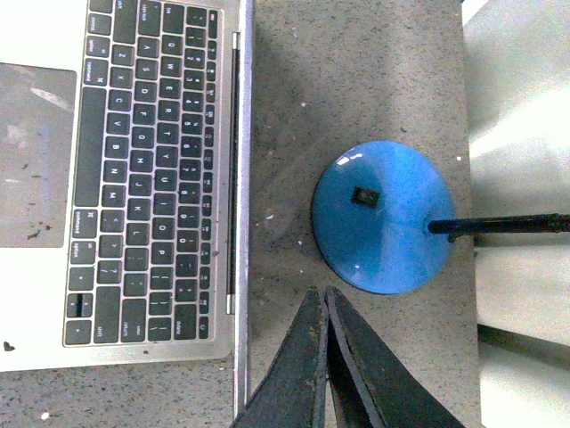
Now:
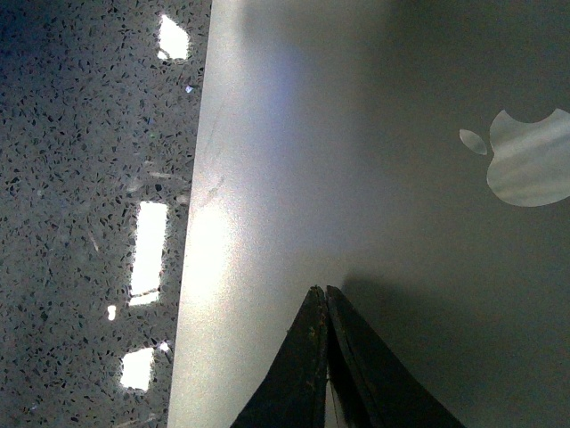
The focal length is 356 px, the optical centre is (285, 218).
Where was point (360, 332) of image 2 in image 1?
on the gripper
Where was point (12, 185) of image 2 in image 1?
out of view
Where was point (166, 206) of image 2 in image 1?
out of view
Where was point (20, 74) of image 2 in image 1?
out of view
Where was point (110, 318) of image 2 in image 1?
out of view
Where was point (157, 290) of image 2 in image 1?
out of view
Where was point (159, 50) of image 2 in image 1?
out of view
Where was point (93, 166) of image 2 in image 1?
out of view
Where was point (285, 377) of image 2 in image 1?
on the gripper
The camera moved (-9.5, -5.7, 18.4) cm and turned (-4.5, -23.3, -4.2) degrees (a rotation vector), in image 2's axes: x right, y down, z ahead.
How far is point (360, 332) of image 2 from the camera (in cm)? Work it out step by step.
In image 1: it moves with the camera, so can't triangulate
Depth ≈ 7.8 cm
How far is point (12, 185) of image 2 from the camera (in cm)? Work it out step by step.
In image 1: out of view, so can't triangulate
Depth ≈ 15.3 cm
